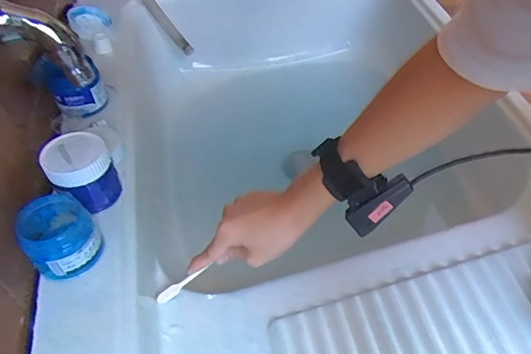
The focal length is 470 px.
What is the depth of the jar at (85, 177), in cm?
45.2
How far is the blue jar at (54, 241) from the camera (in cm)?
41.3
